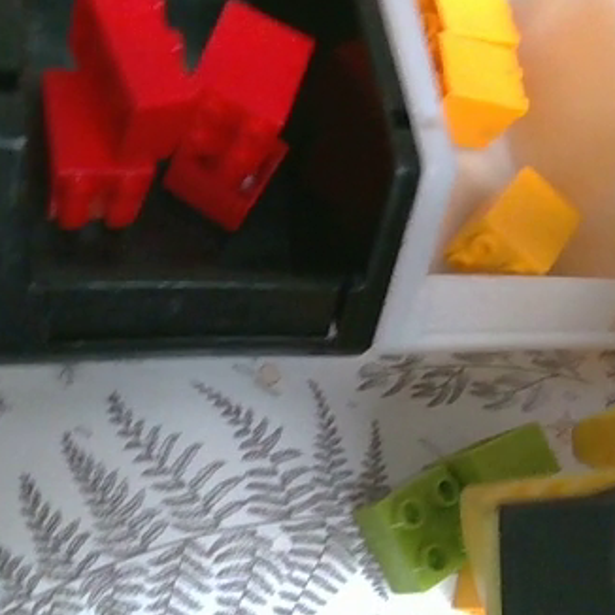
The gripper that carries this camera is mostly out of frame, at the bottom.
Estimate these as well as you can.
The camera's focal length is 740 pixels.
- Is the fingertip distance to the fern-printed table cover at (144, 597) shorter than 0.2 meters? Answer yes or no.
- yes
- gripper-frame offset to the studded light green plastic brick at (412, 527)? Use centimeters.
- right by 4.9 centimeters; down by 8.8 centimeters; forward by 11.5 centimeters
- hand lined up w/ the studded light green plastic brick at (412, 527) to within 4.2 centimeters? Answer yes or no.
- no
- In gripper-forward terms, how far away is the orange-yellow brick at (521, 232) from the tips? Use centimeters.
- ~19.8 centimeters
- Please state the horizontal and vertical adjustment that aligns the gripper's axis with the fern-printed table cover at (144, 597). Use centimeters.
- left by 3.5 centimeters; down by 9.9 centimeters
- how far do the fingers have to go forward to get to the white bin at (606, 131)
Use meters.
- ~0.225 meters
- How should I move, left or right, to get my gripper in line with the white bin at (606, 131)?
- right
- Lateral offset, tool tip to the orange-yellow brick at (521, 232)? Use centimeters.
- right by 9.9 centimeters
